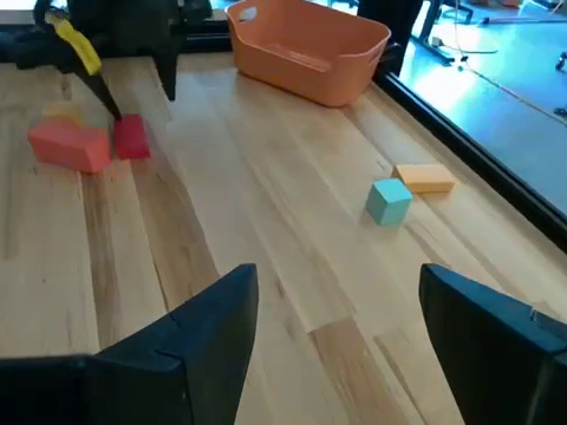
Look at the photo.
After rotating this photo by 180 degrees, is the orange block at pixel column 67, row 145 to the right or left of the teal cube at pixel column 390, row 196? right
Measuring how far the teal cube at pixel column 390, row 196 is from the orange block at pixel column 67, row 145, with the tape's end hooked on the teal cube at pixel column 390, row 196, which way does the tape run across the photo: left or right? left
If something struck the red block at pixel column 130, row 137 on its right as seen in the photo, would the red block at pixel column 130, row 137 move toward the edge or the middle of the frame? the edge
